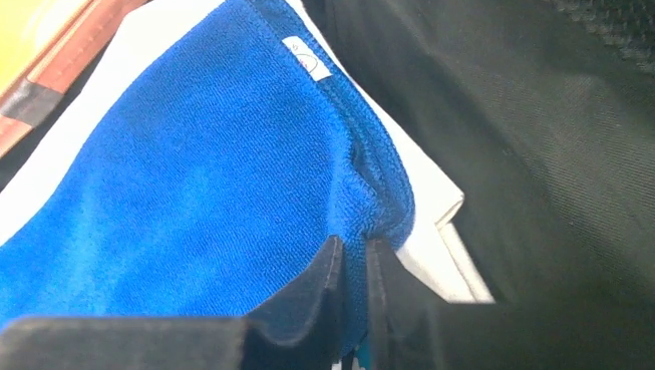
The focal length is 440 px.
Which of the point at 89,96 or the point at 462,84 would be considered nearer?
the point at 462,84

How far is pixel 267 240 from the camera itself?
0.162 meters

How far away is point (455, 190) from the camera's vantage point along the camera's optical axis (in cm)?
15.0

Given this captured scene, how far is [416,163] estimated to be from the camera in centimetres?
16.0

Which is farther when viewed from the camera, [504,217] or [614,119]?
[504,217]

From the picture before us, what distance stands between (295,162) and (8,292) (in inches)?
6.74

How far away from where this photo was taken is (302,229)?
156 mm

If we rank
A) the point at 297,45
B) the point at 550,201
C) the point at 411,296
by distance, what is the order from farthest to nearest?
the point at 297,45 > the point at 550,201 > the point at 411,296

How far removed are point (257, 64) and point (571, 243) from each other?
130 mm

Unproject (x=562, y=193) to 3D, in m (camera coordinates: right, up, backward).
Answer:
(0.058, -0.002, -0.104)

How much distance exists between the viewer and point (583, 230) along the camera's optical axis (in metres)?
0.101

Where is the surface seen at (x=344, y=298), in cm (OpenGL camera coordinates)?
(0.5, -3.3, -12.5)

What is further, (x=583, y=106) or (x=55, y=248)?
(x=55, y=248)

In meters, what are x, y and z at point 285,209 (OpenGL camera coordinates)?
(-0.015, -0.009, -0.161)

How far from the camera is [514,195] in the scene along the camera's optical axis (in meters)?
0.121

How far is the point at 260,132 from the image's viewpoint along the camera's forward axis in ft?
0.562

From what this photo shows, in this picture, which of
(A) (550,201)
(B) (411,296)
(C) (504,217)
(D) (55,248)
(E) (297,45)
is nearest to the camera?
(B) (411,296)

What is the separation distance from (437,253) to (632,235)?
0.193 ft

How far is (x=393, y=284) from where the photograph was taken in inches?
3.76

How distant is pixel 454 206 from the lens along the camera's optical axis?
0.490 feet

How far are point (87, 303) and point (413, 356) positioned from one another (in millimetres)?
192

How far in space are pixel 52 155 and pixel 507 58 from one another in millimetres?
240
